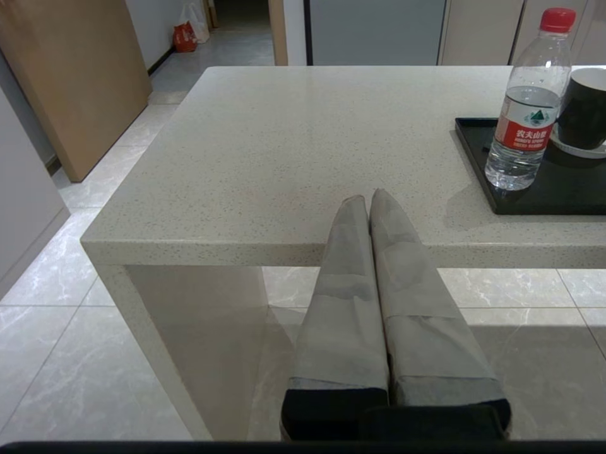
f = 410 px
Along the camera's viewing axis, the surface at (x=197, y=72) is 3609 mm out.
The distance from the camera to the bottle located at (x=526, y=119) comes out to 463 mm.
Looking through the camera, the surface at (x=545, y=140) is about 479 mm away.
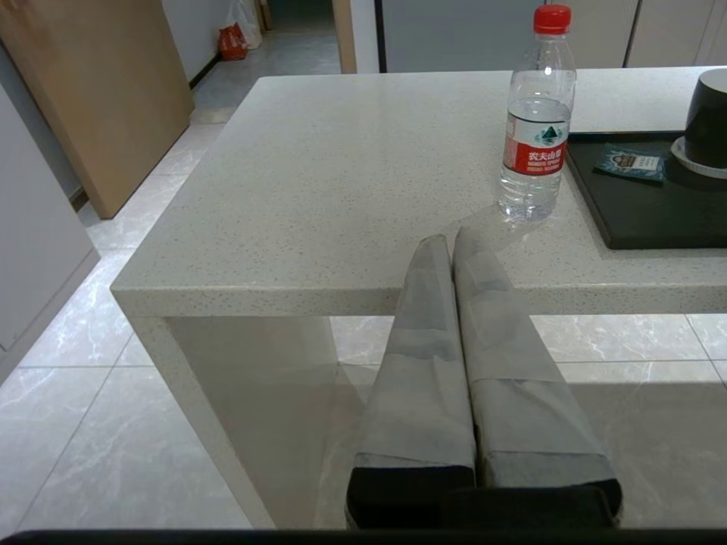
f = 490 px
Along the camera's viewing axis, the bottle located at (x=538, y=114) is 456 mm out.
The distance from the camera to the surface at (x=5, y=167) comes out to 1596 mm.
Looking through the camera, the surface at (x=266, y=220) is about 573 mm away.
